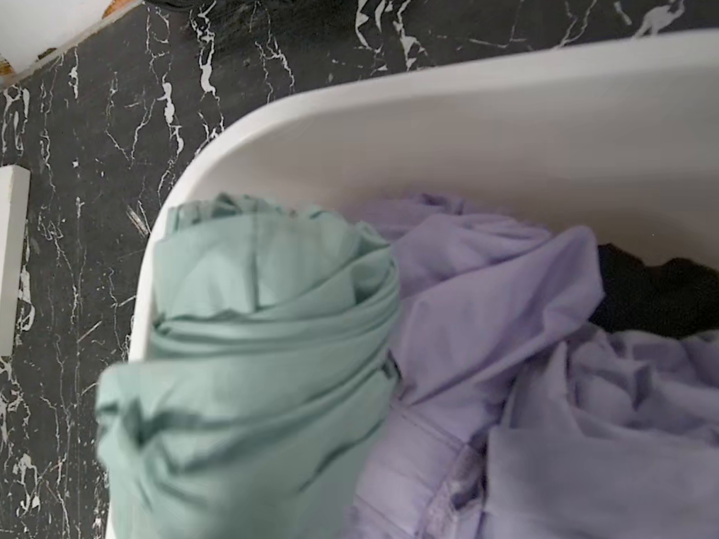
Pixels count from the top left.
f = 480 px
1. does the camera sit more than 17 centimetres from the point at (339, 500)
no
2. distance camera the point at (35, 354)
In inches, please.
approximately 12.9 inches
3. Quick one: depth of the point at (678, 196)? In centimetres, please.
approximately 13.7 centimetres
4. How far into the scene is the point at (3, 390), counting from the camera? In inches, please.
approximately 13.1 inches
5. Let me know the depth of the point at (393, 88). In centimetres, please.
approximately 11.7 centimetres
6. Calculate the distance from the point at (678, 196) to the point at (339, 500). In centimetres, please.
approximately 10.5 centimetres
